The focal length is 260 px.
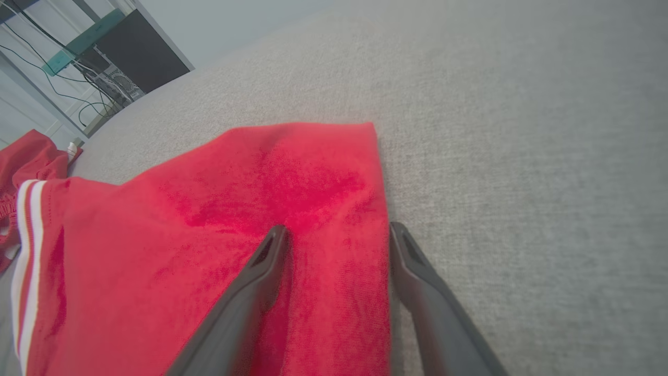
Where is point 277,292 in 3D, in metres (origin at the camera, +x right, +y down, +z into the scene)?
(-0.019, 0.029, 0.090)

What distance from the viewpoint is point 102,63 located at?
1.024 m

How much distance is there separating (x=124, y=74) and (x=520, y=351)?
1.552 m

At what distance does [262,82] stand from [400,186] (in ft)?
0.557

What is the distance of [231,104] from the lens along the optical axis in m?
0.215

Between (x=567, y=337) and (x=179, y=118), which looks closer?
(x=567, y=337)

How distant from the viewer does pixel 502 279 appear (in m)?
0.074

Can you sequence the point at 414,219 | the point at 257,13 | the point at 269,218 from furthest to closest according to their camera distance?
the point at 257,13 > the point at 269,218 > the point at 414,219

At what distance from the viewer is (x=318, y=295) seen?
0.287ft

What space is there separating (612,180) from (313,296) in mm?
100

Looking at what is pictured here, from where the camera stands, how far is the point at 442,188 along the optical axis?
0.095 m

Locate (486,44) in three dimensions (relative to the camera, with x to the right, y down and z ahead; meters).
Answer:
(0.076, -0.082, 0.125)

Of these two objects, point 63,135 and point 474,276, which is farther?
point 63,135

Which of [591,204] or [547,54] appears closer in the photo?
[591,204]

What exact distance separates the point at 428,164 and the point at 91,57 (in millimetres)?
1465

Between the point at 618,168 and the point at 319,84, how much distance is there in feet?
0.503

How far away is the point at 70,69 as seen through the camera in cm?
101.3

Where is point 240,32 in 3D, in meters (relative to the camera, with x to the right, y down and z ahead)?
(-0.233, -0.442, 0.637)

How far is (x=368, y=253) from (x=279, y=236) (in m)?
0.034

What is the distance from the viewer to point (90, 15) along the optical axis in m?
1.154

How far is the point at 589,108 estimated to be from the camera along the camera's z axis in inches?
3.42

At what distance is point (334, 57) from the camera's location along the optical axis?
0.185m

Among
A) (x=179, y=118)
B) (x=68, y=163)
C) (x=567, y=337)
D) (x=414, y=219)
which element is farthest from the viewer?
(x=68, y=163)
